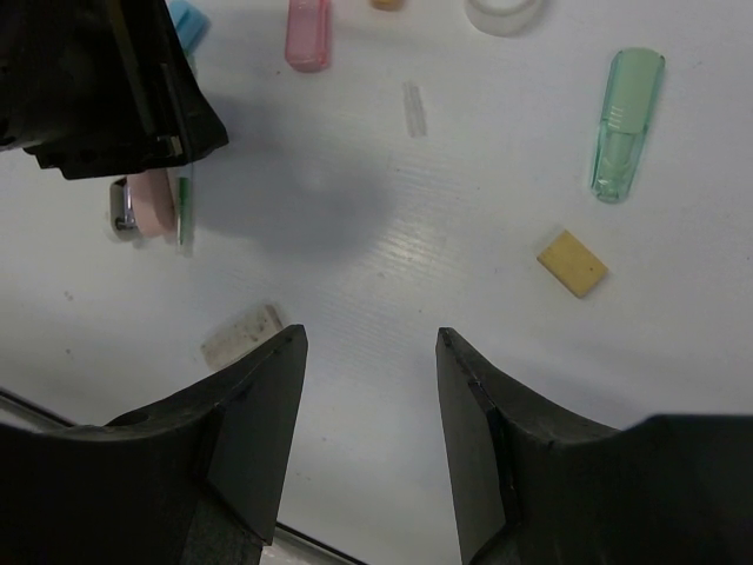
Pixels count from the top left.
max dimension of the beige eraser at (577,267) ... 3.3cm
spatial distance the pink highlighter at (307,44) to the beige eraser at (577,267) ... 21.7cm
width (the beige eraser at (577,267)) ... 2.2cm
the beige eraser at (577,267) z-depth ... 25.5cm
